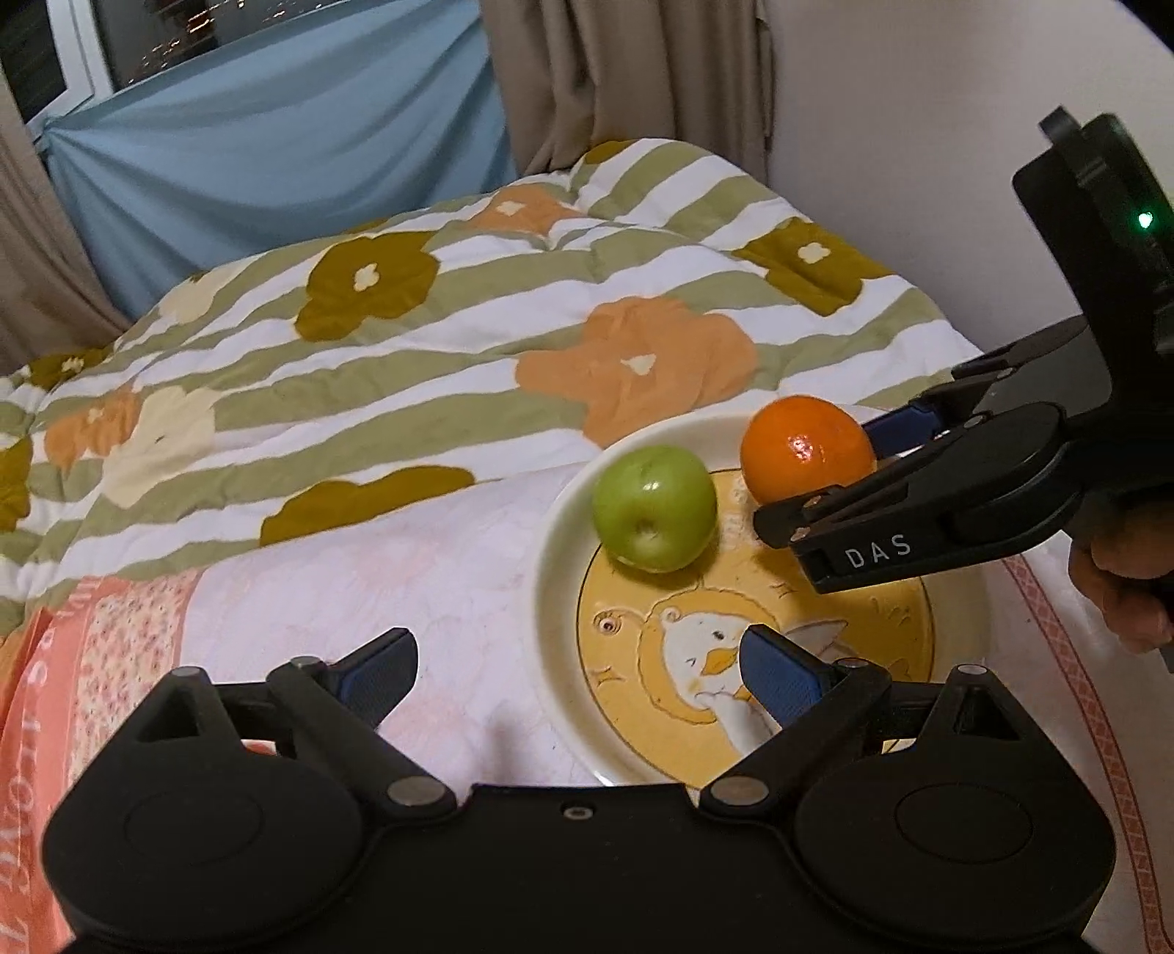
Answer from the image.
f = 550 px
quick one: x, y, z of the green apple from the camera in inches? axes x right, y down, z forward. Answer: [1.2, -0.1, 8.5]
